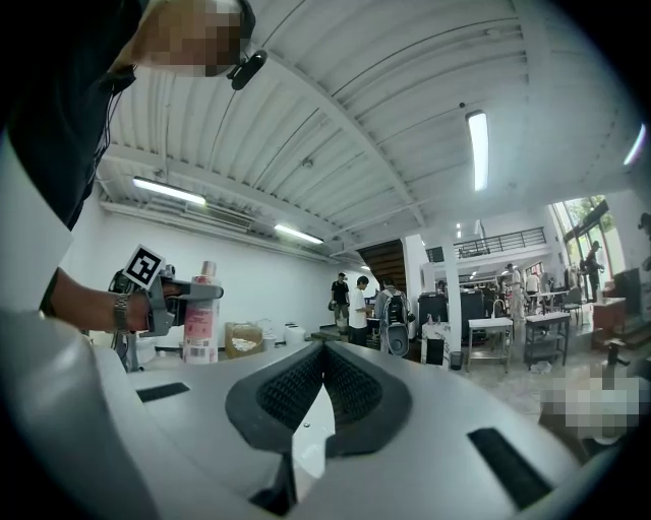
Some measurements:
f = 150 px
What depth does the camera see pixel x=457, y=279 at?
roughly 2.24 m
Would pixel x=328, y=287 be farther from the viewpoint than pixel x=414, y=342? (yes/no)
yes
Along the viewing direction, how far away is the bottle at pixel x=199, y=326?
roughly 0.22 m
